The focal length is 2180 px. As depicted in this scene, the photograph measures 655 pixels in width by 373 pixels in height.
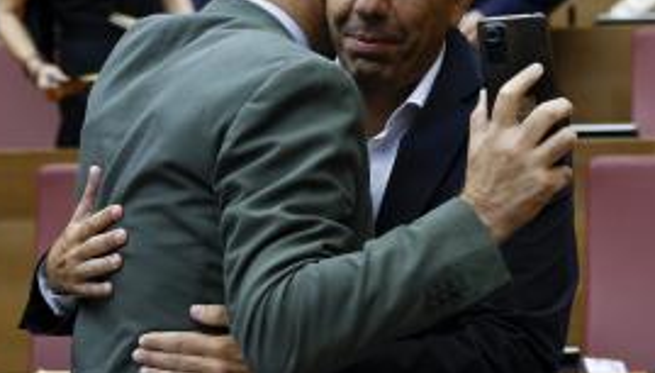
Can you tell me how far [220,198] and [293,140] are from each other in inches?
3.2

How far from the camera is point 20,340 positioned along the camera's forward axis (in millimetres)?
4185

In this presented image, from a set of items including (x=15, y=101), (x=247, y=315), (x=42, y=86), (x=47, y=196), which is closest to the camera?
(x=247, y=315)

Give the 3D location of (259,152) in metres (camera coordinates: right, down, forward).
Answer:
(-0.05, -0.03, 1.66)

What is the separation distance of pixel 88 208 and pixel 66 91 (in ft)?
8.66

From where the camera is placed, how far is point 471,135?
175cm

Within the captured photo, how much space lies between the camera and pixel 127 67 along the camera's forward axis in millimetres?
1858

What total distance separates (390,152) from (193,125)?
305mm

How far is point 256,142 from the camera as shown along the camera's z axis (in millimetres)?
1659

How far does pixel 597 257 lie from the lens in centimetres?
361

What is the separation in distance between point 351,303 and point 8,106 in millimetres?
3736

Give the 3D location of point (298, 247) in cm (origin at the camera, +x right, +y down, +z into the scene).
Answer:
(-2, 4, 161)

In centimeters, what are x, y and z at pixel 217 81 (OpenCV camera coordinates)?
(-9, -8, 171)

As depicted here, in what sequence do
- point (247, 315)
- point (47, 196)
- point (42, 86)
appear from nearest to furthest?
point (247, 315) → point (47, 196) → point (42, 86)

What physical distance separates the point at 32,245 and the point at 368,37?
2.42 metres

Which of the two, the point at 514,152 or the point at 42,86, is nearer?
the point at 514,152

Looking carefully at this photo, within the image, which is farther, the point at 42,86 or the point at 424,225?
the point at 42,86

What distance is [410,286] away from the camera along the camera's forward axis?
163cm

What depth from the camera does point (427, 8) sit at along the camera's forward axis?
1.87 meters

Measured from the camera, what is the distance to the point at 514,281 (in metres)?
1.86

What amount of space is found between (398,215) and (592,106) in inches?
152

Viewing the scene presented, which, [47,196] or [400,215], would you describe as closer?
[400,215]

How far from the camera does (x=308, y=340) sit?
1608 millimetres
